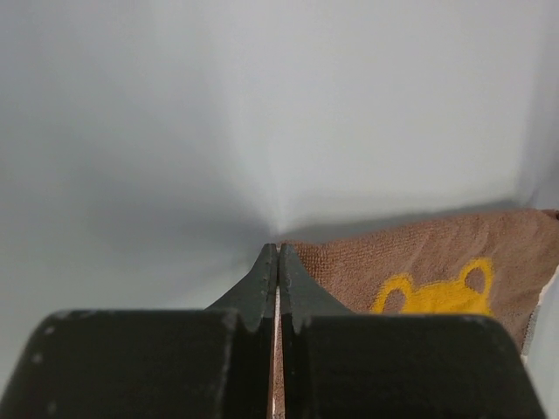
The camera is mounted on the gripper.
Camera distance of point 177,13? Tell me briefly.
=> The image puts point 177,13 at a depth of 11.5 cm.
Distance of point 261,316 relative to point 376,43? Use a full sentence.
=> The actual distance between point 376,43 and point 261,316 is close to 14.3 cm.
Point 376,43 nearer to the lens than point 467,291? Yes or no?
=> yes
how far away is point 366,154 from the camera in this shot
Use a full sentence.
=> From where the picture was taken, point 366,154 is about 17.4 cm away.
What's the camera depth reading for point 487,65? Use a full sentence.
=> From where the picture was taken, point 487,65 is about 20.8 cm away.
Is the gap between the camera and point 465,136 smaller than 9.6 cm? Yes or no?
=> no
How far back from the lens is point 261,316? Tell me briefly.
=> From the lens, point 261,316 is about 7.4 cm away.
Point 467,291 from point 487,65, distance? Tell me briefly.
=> As the crow flies, point 467,291 to point 487,65 is 14.5 cm.
